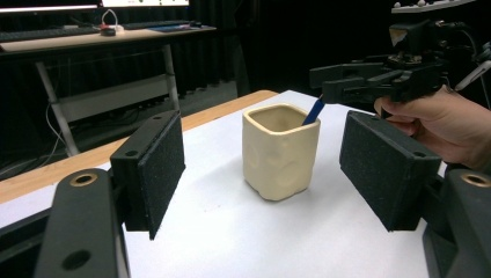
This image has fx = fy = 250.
Input: Suppose you tipped the photo onto its side so its top edge faced right. Which of the cream square cup at (278, 141) or the desk leg at (168, 52) would sit nearer the right edge?
Output: the desk leg
Input: To crop away whatever lies beyond the desk leg at (168, 52), on the side opposite the cream square cup at (278, 141), which edge of the image would you trim, left or right?
Output: left
Input: If I want to set a napkin beside the cream square cup at (278, 141) on the side away from the desk leg at (168, 52), which side of the cream square cup at (278, 141) is that in the image, left or right?
Output: right
